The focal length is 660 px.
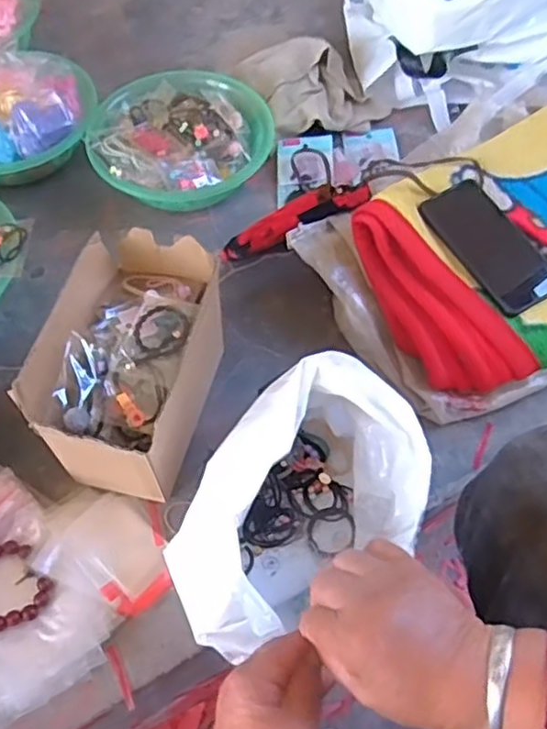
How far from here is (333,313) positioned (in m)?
0.796

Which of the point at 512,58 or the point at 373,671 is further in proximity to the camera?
the point at 512,58

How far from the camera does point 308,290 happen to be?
83.6cm

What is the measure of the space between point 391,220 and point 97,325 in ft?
1.118

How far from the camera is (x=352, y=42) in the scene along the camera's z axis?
1081mm

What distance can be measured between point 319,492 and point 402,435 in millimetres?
121

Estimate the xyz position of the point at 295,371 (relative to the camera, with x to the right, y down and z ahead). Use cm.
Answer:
(2.0, 0.7, 60.0)

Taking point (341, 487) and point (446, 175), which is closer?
point (341, 487)

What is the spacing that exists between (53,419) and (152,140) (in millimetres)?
447

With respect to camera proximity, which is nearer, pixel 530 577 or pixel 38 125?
pixel 530 577

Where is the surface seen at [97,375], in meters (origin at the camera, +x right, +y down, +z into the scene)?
(-0.161, 0.010, 0.595)

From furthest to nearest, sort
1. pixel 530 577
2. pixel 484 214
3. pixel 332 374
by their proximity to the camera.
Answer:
1. pixel 484 214
2. pixel 332 374
3. pixel 530 577

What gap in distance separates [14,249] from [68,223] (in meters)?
0.132

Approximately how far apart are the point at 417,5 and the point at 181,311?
0.606 metres

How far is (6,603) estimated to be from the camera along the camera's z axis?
611 millimetres

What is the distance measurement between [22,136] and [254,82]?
347 millimetres

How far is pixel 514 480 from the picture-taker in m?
0.493

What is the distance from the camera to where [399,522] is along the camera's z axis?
624mm

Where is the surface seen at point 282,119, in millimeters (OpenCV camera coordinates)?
(11, -340, 939)

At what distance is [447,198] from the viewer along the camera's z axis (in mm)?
783

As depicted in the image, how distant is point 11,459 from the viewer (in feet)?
2.317

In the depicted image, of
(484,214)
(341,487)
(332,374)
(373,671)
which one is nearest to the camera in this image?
(373,671)

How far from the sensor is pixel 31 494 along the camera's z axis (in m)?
0.659
